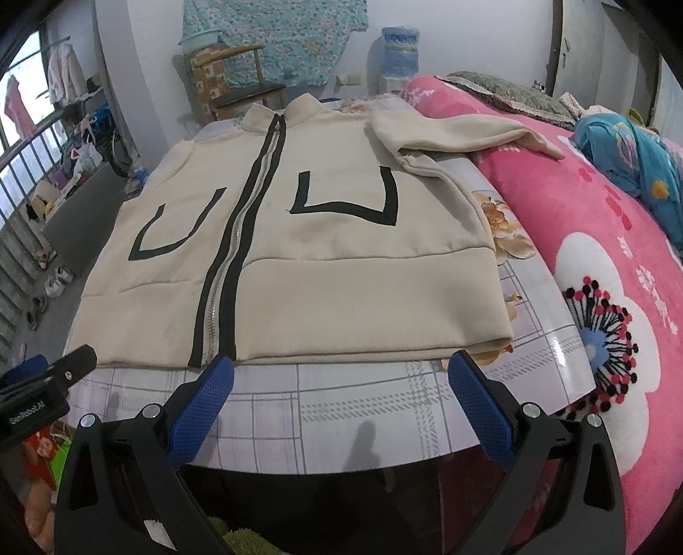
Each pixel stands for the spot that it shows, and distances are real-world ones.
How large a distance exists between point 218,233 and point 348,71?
6.522 ft

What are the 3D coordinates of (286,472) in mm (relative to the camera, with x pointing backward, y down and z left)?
(-141, 130, 36)

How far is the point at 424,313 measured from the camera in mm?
200

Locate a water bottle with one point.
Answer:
[400, 46]

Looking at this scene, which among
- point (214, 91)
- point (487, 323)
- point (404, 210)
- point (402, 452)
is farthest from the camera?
point (214, 91)

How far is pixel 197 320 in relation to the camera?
0.211m

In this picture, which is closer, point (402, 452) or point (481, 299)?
point (402, 452)

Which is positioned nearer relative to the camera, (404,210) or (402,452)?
(402,452)

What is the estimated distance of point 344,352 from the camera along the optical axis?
18.9cm

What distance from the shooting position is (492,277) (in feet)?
0.646

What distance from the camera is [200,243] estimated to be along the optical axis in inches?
10.81

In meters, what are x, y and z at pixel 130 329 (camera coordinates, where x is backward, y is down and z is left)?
(-0.208, 0.051, 0.216)

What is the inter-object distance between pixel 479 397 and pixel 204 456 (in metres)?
0.186

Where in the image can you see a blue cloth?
[634,158]

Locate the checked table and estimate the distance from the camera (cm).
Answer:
(363, 407), 16.8 cm

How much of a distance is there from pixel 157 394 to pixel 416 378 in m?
0.214

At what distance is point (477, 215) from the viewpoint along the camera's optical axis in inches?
9.52

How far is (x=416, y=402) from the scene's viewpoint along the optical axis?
6.58 inches

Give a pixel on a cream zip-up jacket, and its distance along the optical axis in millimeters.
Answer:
(332,257), 247 millimeters

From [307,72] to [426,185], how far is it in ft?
6.269

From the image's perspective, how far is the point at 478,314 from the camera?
18.3 centimetres

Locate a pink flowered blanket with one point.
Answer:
(600,265)
